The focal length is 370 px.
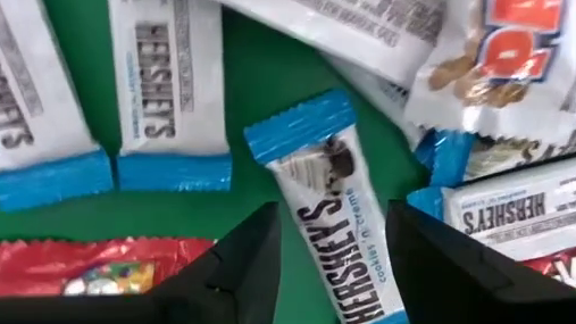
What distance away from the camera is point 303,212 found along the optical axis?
0.115m

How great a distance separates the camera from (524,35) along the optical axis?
8.2cm

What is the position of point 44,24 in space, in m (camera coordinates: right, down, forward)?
(-0.062, -0.035, 0.094)

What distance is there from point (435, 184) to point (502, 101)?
39mm

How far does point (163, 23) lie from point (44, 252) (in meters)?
0.078

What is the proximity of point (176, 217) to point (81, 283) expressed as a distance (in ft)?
0.109

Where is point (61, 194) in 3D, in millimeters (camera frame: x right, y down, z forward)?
(-65, 10, 107)

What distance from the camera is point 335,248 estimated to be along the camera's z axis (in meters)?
0.120

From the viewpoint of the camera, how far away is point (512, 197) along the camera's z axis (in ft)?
0.402

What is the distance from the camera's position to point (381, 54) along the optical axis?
94 mm

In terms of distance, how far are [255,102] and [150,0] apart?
0.039m

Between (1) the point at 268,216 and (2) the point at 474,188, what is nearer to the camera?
(1) the point at 268,216

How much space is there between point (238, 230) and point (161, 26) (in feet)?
0.184

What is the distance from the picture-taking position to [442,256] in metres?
0.071

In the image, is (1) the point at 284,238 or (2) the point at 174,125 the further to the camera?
(1) the point at 284,238

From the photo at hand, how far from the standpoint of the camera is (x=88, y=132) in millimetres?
103

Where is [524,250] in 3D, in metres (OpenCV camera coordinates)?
(0.082, 0.031, 0.126)

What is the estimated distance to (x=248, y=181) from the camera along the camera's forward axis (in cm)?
11.9

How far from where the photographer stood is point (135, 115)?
10.2cm

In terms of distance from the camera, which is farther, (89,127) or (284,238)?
(284,238)

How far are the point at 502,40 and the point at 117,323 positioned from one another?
0.092 metres
